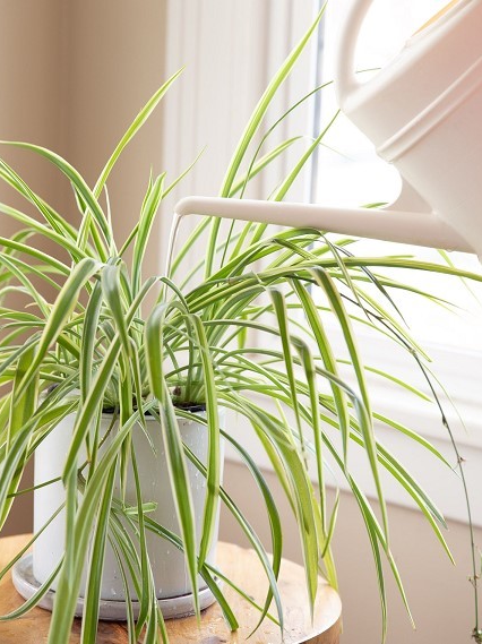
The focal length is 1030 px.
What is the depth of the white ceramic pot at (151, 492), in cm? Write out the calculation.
Opposite edges: (156, 419), (156, 598)
Actual size ≈ 15.5 cm
Size in the image = 598 − 419 = 179 px
Depth = focal length × actual size / size in the image = 1030 × 15.5 / 179 = 89.2 cm
